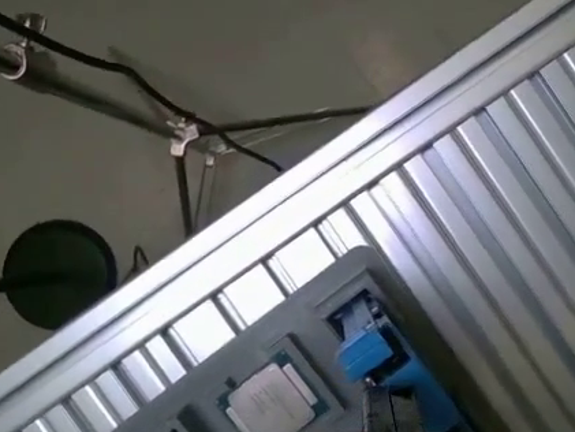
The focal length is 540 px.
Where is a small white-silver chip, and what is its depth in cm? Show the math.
Pixel: (271, 409)
Edges: (241, 430), (303, 381)
Apparent size = √((303 − 241)² + (430 − 381)²) = 79 px
Real size ≈ 4.8 cm
Depth = focal length × real size / apparent size = 540 × 4.8 / 79 = 32.8 cm
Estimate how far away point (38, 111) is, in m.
1.162
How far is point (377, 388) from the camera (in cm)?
17.5
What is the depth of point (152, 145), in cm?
115.2
